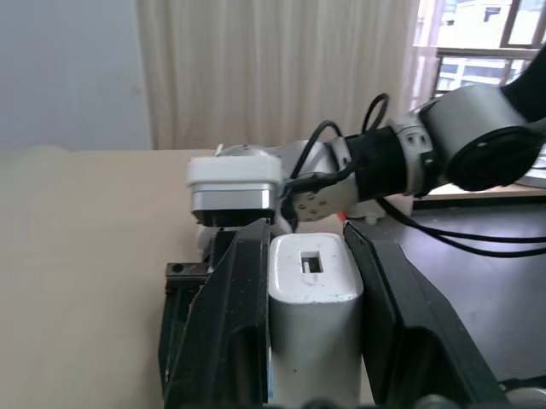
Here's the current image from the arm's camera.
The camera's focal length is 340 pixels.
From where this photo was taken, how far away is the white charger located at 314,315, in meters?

approx. 0.072m

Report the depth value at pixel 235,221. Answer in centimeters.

approx. 18.3cm

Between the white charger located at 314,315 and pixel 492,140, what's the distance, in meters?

approx. 0.242m

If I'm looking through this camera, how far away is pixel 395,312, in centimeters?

approx. 6.2cm

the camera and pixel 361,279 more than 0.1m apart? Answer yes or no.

no

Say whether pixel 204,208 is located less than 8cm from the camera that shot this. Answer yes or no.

no

